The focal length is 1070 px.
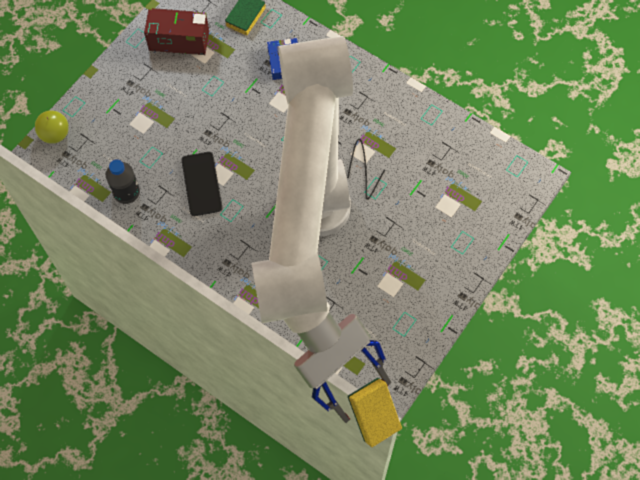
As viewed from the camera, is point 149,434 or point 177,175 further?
point 149,434

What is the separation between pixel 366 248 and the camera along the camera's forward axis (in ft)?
7.522

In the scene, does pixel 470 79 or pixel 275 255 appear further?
pixel 470 79

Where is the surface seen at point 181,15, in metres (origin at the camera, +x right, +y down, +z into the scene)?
(-0.315, -0.510, 2.439)

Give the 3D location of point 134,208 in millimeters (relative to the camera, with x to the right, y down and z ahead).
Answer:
(-403, -68, 2332)

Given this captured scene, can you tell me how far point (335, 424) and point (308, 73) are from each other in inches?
33.86

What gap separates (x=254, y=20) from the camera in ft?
8.210

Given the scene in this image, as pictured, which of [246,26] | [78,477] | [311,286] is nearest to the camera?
[311,286]

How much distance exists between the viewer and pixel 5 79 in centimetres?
343.8

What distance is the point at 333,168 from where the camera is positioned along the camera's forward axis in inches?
83.08

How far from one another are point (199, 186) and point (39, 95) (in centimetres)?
128.8

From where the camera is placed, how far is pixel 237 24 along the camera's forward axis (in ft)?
8.166

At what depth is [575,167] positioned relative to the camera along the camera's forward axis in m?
3.304

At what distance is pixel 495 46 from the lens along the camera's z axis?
3.478 meters

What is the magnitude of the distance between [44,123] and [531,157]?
3.516 ft

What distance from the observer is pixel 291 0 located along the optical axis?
11.653 feet

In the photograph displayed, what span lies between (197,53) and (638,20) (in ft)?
5.595
